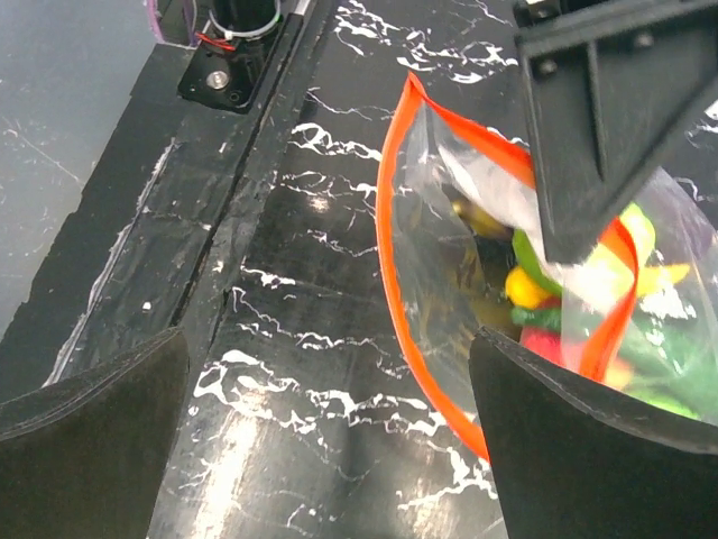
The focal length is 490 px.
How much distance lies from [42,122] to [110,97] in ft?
0.212

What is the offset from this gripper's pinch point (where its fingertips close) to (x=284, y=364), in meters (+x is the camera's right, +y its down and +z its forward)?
(-0.044, 0.048, 0.199)

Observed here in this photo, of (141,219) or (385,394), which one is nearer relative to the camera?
(385,394)

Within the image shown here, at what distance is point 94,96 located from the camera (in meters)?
0.434

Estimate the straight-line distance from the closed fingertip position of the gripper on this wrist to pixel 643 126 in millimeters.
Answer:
132

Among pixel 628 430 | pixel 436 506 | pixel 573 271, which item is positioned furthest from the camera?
pixel 436 506

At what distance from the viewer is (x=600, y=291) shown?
0.636 ft

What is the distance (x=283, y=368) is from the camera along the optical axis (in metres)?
0.347

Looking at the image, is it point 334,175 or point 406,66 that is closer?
point 334,175

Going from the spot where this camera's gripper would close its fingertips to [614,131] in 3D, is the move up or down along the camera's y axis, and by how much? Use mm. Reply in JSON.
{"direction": "up", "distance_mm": 70}

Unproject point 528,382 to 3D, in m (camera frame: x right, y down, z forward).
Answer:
(0.036, 0.024, 0.105)

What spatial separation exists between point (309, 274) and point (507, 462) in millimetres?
270

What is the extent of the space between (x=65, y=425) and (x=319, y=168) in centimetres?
34.9

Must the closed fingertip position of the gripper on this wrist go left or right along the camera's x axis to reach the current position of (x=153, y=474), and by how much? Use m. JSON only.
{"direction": "left", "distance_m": 0.041}

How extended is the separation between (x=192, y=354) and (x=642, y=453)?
0.330m

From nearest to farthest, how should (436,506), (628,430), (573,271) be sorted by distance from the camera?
1. (628,430)
2. (573,271)
3. (436,506)

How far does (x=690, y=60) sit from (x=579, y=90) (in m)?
0.033

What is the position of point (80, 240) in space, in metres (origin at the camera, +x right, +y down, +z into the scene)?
(-0.226, -0.023, 0.380)

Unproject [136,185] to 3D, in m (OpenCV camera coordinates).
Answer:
(-0.188, -0.070, 0.399)

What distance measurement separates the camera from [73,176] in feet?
1.320

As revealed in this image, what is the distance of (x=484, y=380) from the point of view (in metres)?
0.136

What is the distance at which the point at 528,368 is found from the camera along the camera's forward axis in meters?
0.108

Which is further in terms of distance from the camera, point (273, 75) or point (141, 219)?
point (273, 75)

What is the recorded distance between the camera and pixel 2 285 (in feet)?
1.199

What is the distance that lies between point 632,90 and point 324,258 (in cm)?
24.5

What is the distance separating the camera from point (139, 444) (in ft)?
0.355

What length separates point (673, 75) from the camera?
16.8cm
